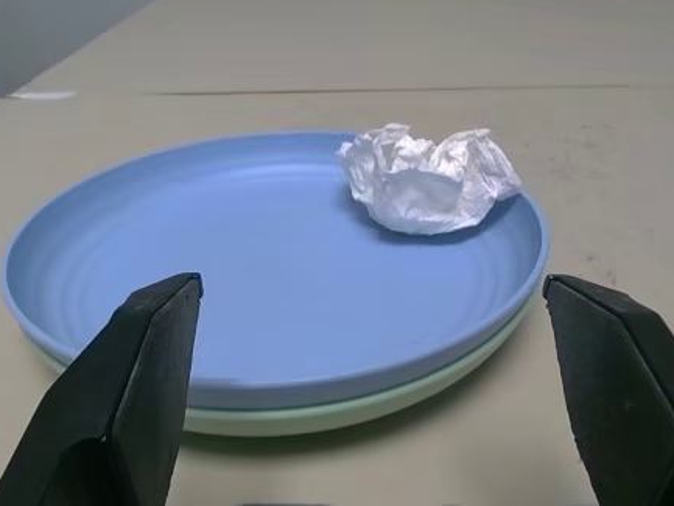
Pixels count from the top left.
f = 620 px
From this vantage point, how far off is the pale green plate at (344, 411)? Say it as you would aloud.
Sixteen centimetres
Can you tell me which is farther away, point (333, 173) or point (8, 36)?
Point (8, 36)
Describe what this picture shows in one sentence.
A crumpled piece of thin white paper or tissue sits on a blue plate stacked on a pale green one, with two dark gripper fingers in the foreground.
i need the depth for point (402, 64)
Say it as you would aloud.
Fifty-two centimetres
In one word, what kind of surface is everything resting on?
Table
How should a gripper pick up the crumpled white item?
Pinch it gently by a raised fold, since it looks thin and could tear or flatten.
